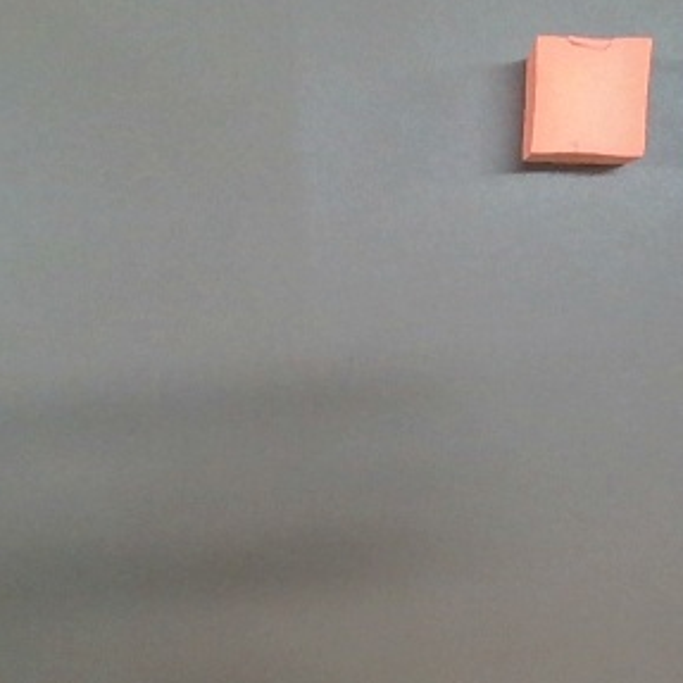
How much is the width of the orange block at [588, 84]? Round it.
Answer: Around 6 cm
How far into the scene is the orange block at [588, 84], counting from the camera? Round it.
Answer: Around 50 cm
